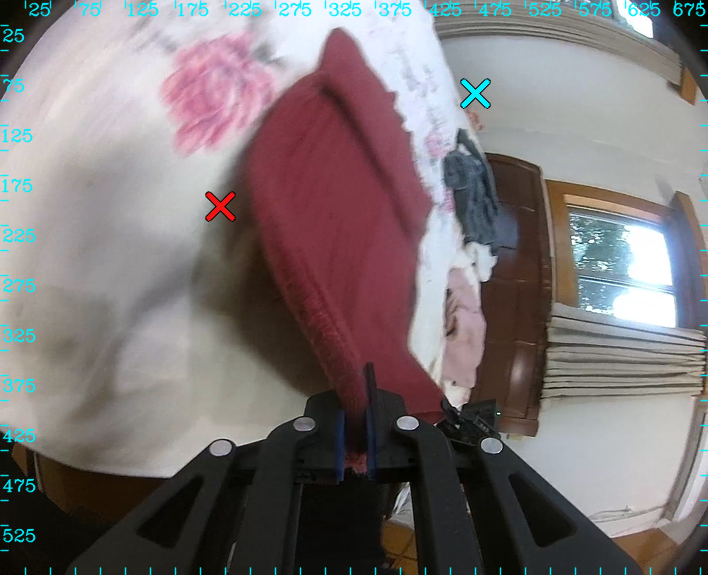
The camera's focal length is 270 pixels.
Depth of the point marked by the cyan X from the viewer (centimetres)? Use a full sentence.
The picture puts the point marked by the cyan X at a depth of 147.6 centimeters.
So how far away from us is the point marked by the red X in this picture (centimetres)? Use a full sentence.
The depth of the point marked by the red X is 17.2 centimeters.
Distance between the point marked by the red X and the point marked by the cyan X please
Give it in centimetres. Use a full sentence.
The real-world distance between the point marked by the red X and the point marked by the cyan X is approximately 225.7 centimeters.
